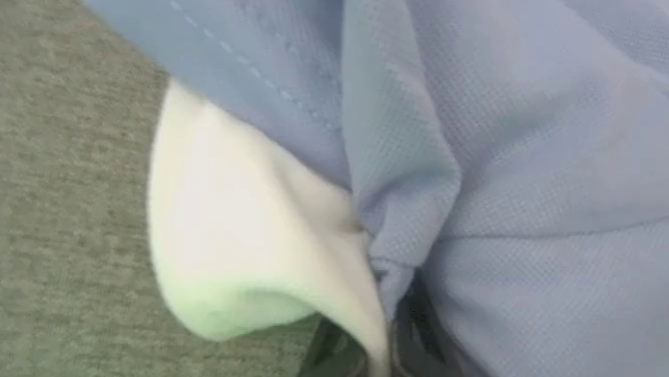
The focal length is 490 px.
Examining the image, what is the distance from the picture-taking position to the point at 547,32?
9.3cm

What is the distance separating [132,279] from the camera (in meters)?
0.10

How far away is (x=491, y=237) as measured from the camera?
88 mm

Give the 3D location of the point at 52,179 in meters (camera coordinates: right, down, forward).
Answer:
(-0.054, -0.002, 0.101)

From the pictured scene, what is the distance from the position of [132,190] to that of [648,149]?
10.6 centimetres

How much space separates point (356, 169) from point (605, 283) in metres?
0.05

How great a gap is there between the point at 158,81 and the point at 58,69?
0.02 meters

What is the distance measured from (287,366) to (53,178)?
0.191 feet

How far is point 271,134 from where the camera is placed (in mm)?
91

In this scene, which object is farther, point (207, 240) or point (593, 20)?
point (593, 20)

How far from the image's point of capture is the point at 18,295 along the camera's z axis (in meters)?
0.09

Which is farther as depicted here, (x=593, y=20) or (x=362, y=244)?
(x=593, y=20)

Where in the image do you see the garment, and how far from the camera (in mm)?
[611,201], 91 mm

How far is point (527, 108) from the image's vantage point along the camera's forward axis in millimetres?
86

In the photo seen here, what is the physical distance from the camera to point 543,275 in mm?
87

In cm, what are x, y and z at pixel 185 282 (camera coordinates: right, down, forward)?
(-2.5, 1.6, 8.4)

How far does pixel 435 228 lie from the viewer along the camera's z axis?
8.4cm

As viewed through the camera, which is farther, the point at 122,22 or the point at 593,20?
the point at 593,20
